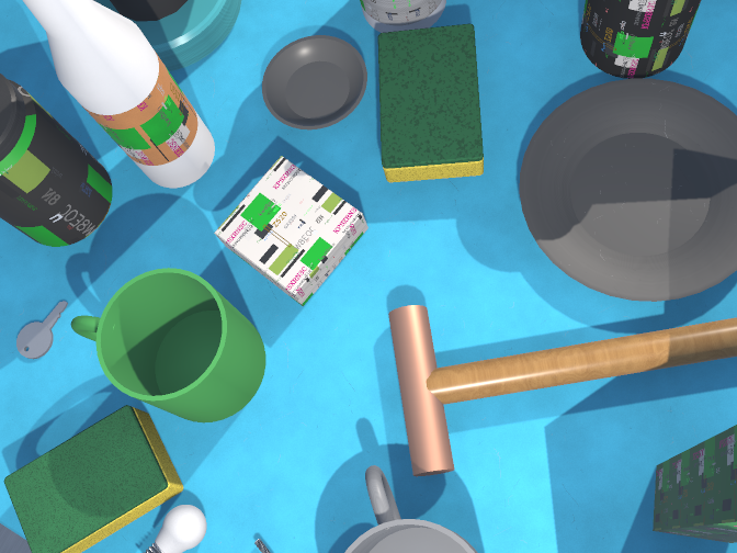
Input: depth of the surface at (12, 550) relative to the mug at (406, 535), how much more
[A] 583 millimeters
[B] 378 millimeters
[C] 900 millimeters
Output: C
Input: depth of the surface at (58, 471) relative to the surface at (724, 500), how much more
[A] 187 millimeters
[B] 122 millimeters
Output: A
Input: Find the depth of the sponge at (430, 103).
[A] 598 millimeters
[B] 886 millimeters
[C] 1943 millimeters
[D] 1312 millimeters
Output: A
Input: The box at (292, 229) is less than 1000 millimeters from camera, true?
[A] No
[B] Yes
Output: B
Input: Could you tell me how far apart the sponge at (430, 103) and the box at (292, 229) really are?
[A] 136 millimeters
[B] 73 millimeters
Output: A
